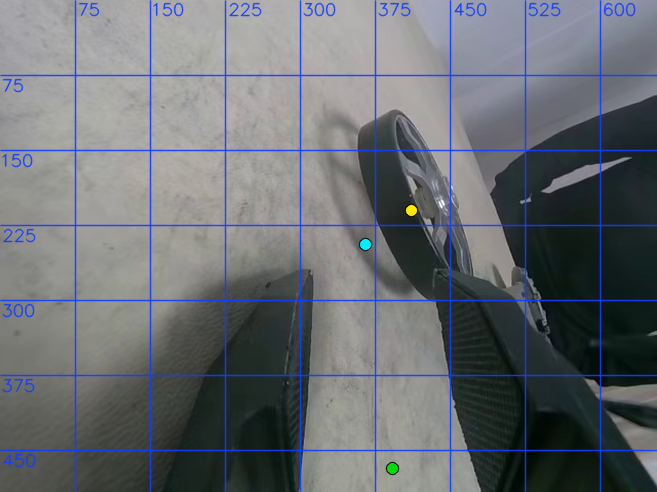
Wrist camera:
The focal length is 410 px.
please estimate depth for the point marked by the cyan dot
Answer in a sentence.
From the viewpoint of this photo, the point marked by the cyan dot is 15.7 centimeters away.
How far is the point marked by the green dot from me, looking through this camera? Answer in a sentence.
Relative to the camera, the point marked by the green dot sits at a depth of 11.8 centimeters.
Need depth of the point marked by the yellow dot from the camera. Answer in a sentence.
The distance between the lens and the point marked by the yellow dot is 14.9 centimeters.
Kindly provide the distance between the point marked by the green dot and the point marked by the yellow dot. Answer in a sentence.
The point marked by the green dot and the point marked by the yellow dot sit about 8.6 centimeters from each other.
